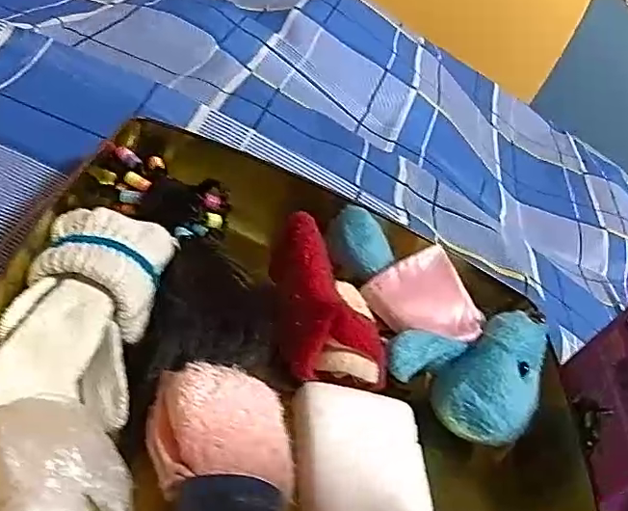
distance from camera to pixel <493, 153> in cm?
Its depth is about 82.6 cm.
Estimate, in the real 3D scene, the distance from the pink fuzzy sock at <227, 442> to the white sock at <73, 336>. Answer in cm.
Just about 6.9 cm.
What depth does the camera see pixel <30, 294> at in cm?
The camera is 20.7 cm from pixel <30, 294>.
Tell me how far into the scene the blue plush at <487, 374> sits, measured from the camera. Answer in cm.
It's roughly 27.3 cm from the lens.
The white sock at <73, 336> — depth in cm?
Around 20.3 cm.
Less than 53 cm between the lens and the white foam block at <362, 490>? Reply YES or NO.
YES.
